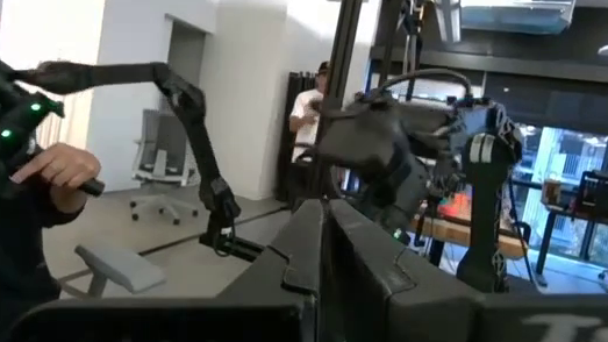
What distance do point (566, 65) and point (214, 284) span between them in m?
3.909

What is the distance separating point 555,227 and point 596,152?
82.1 centimetres

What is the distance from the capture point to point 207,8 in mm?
4141

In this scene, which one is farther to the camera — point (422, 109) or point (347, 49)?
point (347, 49)

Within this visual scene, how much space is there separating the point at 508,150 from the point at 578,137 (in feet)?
13.085

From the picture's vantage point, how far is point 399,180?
320 millimetres

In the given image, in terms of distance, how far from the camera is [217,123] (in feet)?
14.295

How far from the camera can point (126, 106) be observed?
11.978 ft

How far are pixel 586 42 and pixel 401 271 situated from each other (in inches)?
186.69

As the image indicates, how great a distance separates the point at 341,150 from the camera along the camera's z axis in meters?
0.294

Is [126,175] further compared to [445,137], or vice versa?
[126,175]

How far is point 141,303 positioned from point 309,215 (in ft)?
0.192

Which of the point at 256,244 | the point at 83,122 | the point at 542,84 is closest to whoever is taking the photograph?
the point at 256,244

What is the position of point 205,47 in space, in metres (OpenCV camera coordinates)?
(-1.171, -1.466, 4.369)

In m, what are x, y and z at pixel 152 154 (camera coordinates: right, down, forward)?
(-1.474, -0.165, 3.626)

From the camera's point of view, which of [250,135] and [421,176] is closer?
[421,176]

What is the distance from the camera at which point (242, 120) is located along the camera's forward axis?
4235mm

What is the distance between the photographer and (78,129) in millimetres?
3363

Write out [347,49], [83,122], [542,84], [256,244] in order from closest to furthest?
[347,49] < [256,244] < [83,122] < [542,84]

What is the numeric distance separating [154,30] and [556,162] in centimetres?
425.9

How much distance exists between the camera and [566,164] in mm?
3762

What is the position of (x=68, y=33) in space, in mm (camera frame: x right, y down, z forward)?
(-2017, -1176, 3096)

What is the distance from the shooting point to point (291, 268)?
0.220 feet
